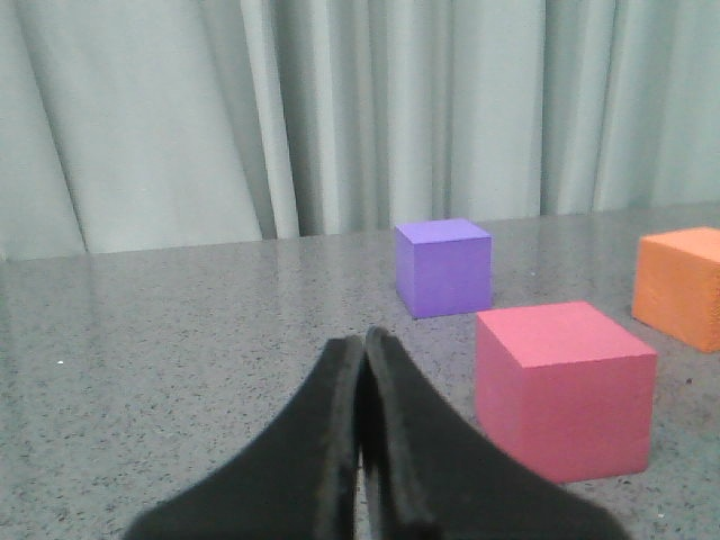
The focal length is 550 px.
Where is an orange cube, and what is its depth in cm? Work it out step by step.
Position in the image: (676, 300)
Opposite edges: (676, 231), (676, 336)
Size in pixels = 336 − 231 = 105 px
Physical size ≈ 7.3 cm
Distance = focal length × physical size ÷ size in pixels = 550 × 7.3 ÷ 105 = 38.2 cm
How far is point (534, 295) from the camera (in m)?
0.453
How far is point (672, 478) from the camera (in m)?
0.244
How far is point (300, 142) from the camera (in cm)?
65.6
